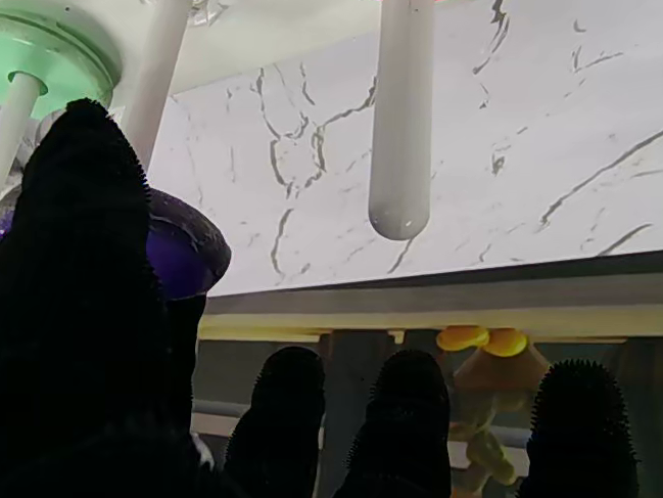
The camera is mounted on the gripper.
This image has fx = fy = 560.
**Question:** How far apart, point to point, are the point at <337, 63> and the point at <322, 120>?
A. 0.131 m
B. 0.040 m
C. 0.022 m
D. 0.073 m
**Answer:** B.

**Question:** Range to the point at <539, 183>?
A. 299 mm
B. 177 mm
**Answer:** A.

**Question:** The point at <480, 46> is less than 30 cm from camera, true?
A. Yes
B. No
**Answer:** A.

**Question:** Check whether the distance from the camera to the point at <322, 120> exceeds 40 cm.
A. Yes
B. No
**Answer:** B.

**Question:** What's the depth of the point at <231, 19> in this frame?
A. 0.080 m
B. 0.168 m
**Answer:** B.

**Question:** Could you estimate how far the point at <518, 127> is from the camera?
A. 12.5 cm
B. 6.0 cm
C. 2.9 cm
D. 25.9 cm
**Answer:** D.

